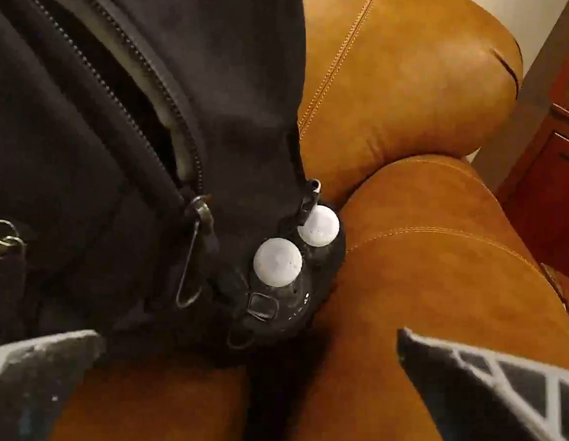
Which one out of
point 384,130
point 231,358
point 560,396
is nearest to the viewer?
point 560,396

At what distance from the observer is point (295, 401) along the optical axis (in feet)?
1.165

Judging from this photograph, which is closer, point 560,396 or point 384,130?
point 560,396

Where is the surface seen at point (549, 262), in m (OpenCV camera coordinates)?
(0.833, 0.132, 1.505)

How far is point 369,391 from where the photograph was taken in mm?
304

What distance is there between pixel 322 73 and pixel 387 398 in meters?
0.548

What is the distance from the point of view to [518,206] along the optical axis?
145.2cm

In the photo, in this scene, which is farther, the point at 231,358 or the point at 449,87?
the point at 449,87

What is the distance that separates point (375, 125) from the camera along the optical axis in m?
0.750

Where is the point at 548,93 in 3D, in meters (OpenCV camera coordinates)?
(0.785, -0.374, 1.403)

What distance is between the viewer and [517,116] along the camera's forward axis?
1561mm

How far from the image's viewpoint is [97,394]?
1.068ft

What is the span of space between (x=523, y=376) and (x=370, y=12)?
750 millimetres

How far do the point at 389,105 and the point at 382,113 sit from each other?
0.056 feet

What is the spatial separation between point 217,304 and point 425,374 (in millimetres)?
173

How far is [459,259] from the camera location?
43.8 centimetres

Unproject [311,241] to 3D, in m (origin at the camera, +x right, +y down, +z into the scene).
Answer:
(0.018, 0.013, 0.313)

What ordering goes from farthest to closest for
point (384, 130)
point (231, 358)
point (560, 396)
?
point (384, 130) → point (231, 358) → point (560, 396)

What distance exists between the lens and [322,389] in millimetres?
328

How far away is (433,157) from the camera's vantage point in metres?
0.798

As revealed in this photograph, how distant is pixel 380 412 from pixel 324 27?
1.984 ft

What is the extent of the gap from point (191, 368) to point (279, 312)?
133 millimetres
